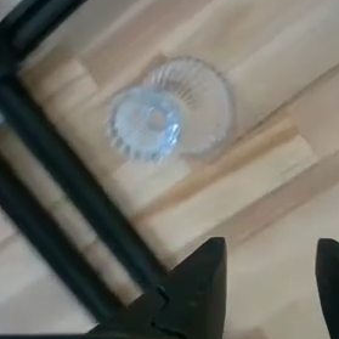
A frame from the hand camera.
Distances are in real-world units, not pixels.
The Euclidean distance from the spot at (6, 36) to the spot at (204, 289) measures 31.7 cm.
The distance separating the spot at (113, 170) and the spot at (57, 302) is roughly 13.9 cm.
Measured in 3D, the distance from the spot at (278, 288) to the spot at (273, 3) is 22.5 cm.
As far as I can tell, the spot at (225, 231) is 32.4 cm from the camera.
